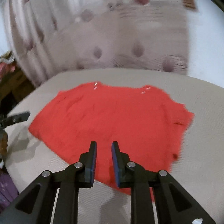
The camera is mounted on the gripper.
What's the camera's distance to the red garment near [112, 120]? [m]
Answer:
Looks like 0.259 meters.
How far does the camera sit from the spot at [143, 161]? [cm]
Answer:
I'd say 17.1 centimeters.
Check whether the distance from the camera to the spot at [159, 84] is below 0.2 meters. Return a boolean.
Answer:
false
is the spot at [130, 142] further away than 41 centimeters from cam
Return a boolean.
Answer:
false
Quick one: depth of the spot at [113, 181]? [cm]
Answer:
It's roughly 15.2 centimeters from the lens.
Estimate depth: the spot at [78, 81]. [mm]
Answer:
The depth is 490 millimeters.
